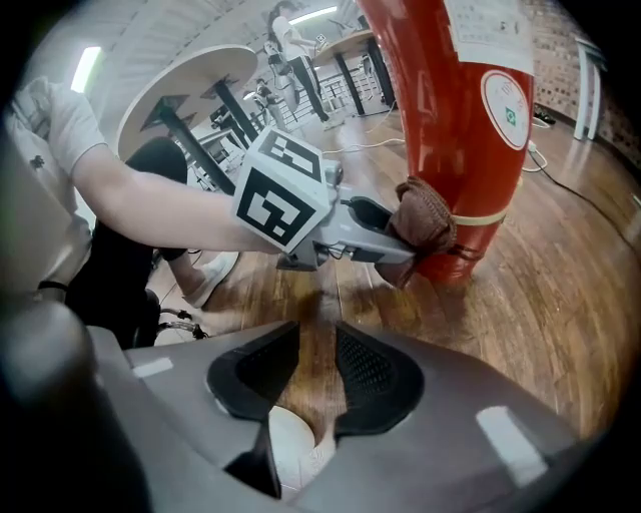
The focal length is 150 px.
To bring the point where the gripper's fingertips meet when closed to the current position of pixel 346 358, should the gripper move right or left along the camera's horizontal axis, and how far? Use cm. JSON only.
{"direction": "right", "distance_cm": 2.3}

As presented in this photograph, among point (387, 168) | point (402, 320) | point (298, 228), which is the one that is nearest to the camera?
point (298, 228)

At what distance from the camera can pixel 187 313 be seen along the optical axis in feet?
1.392

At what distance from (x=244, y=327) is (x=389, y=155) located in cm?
70.3

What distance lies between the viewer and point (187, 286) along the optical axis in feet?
1.199

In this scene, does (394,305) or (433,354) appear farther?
(394,305)

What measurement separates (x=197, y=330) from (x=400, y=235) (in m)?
0.552

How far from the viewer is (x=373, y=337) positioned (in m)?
0.077

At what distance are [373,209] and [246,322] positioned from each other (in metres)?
0.343

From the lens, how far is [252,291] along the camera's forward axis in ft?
1.176

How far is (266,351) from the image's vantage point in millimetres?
66

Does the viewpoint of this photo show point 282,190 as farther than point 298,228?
No

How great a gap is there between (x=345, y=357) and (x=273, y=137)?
0.165 meters

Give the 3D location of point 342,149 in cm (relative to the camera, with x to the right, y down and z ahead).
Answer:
(10.8, -53.6, 68.8)

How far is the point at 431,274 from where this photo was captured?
20.6 cm

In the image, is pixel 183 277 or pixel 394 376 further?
pixel 183 277

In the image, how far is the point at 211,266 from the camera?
425 millimetres

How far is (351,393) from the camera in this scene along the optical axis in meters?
0.077

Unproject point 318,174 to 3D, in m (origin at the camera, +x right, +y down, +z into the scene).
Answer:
(-0.001, -0.058, 0.104)

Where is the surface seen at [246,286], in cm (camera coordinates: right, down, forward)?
(-19.9, 8.7, 37.9)

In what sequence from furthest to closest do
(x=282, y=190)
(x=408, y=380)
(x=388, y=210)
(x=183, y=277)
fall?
(x=183, y=277) > (x=388, y=210) > (x=282, y=190) > (x=408, y=380)

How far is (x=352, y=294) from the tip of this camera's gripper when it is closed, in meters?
0.159

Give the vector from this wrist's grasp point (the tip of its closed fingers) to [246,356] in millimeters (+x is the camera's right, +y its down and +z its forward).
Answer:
(-24, -10, -53)

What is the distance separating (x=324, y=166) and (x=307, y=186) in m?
0.052

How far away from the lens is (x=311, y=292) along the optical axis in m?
0.289

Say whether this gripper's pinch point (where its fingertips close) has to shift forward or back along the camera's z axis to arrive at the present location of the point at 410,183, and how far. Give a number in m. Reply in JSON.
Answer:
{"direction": "forward", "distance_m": 0.024}

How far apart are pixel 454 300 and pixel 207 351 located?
27.8cm
